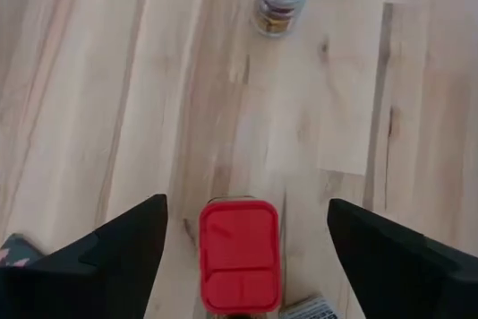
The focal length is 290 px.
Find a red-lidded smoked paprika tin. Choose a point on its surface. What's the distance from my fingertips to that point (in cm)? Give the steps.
Where the fingertips would meet: pixel (250, 208), depth ≈ 10.9 cm
Red-lidded smoked paprika tin: pixel (240, 254), depth ≈ 17.1 cm
Ahead = object depth - fingertip depth = 17.1 - 10.9 = 6.2 cm
Right of the fingertips ≈ 0.0 cm
Down from the fingertips ≈ 3.8 cm
Straight-line distance = √(ahead² + right² + down²) = √(6.2² + 0.0² + 3.8²) = 7.3 cm
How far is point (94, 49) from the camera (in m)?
0.263
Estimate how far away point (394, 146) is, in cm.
26.0
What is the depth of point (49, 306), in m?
0.044
